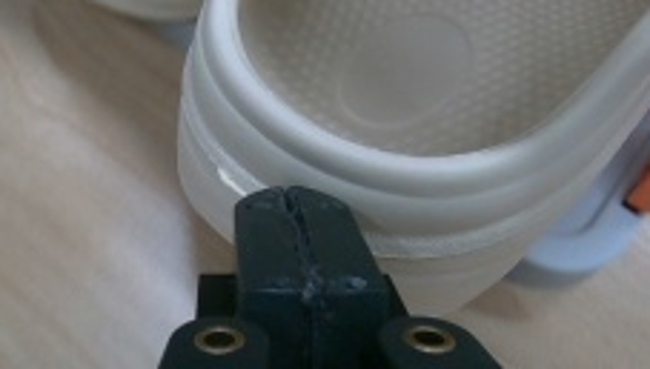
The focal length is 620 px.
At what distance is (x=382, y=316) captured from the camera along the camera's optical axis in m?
0.08

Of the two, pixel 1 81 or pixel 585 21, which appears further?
pixel 1 81

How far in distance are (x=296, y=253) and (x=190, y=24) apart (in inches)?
5.25

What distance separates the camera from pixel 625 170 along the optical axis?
17.9cm

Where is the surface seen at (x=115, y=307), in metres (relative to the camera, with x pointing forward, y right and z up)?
(0.150, -0.052, -0.031)

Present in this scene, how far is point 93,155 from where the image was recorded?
170mm

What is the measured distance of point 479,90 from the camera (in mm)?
123

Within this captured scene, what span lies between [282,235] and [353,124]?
35 mm

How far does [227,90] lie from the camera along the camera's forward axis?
94mm

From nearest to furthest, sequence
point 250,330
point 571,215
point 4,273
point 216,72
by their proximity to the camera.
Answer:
1. point 250,330
2. point 216,72
3. point 4,273
4. point 571,215

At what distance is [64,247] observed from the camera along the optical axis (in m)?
0.15

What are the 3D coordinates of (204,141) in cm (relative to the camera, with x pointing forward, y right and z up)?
(10.6, -2.1, 0.7)

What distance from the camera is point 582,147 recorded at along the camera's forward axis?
0.332 feet

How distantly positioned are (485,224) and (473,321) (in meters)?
0.07

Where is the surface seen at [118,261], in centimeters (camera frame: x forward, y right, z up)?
(15.6, -5.4, -2.0)

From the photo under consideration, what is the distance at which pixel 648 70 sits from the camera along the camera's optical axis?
0.10 metres

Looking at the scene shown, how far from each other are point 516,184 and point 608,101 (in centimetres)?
1.9

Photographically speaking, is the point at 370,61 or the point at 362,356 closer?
the point at 362,356

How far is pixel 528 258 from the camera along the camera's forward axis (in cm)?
16.2

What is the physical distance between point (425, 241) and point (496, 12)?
60 millimetres

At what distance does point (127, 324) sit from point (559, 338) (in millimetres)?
109

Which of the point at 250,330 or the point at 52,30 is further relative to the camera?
the point at 52,30

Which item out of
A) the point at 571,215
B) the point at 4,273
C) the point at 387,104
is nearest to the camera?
the point at 387,104
